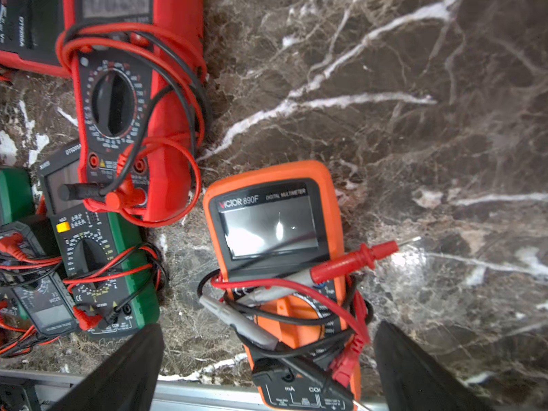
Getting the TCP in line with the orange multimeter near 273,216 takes 0.00 m right and 0.02 m up.
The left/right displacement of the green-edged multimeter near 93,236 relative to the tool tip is 0.15 m left.
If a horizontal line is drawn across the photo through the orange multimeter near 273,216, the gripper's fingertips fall below it.
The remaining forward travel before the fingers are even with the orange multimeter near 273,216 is 0.06 m.
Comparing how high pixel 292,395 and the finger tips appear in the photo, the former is lower.
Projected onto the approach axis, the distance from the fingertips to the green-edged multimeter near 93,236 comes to 0.11 m.
